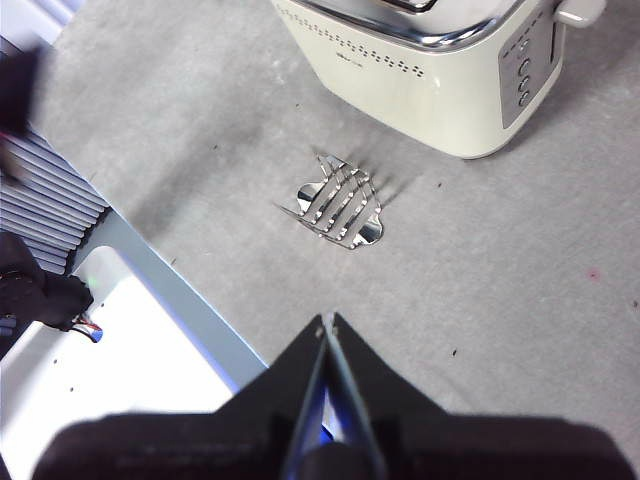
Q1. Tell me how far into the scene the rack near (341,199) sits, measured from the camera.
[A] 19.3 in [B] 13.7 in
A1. [A] 19.3 in

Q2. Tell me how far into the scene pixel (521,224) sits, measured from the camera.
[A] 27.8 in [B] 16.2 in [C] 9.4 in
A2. [B] 16.2 in

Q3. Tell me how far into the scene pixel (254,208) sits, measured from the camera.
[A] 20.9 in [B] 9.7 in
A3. [A] 20.9 in

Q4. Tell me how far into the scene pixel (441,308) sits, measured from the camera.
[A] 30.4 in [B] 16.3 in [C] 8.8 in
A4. [B] 16.3 in

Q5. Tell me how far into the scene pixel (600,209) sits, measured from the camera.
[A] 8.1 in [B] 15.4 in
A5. [B] 15.4 in

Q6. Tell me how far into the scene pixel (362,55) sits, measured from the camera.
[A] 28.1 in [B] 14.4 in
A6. [B] 14.4 in

